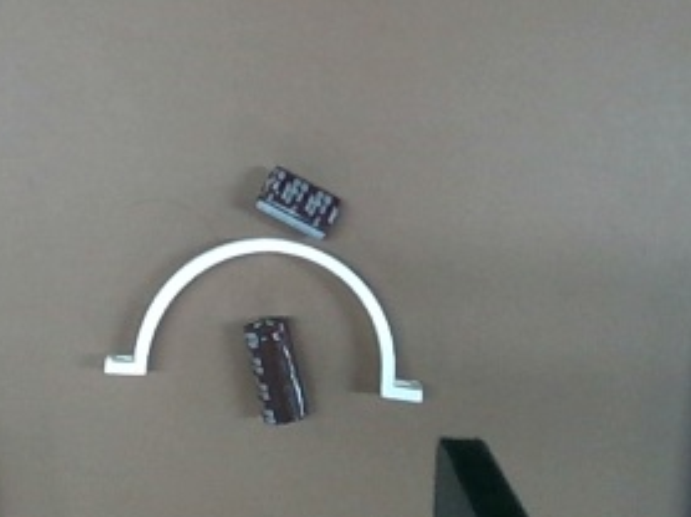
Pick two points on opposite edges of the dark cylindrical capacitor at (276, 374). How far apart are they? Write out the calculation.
Physical span ≈ 6.6 cm
Edge pixels: (263, 319), (288, 423)
Apparent span = √((288 − 263)² + (423 − 319)²) = 107 px
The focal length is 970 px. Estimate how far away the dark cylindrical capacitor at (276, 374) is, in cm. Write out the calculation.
Distance = focal length × physical span ÷ apparent span = 970 × 6.6 ÷ 107 = 59.8 cm
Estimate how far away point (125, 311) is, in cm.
62.0
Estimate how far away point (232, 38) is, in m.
0.629
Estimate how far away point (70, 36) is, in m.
0.627
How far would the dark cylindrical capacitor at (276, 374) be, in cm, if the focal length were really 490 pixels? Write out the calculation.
Distance = focal length × physical span ÷ apparent span = 490 × 6.6 ÷ 107 = 30.2 cm
